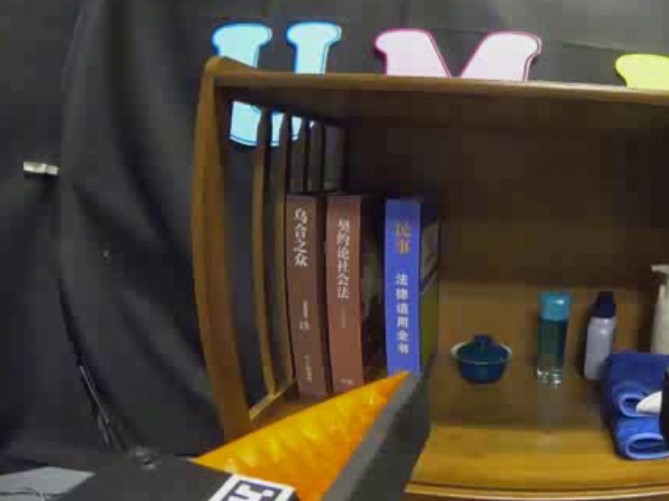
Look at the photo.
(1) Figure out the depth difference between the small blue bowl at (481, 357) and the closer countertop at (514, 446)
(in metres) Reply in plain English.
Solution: Just about 0.14 m.
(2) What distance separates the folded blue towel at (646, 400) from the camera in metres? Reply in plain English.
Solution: 0.40 m or so.
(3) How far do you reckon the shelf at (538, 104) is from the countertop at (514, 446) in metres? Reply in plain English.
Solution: Straight line: 0.38 m.
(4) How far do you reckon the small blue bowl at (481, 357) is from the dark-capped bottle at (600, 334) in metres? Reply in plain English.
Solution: About 0.15 m.
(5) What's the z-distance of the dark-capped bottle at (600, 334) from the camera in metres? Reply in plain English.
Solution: 0.57 m, roughly.
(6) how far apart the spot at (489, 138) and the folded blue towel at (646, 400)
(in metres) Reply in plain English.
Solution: roughly 0.43 m
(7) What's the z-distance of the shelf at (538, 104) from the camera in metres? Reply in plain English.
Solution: Somewhere near 0.35 m.
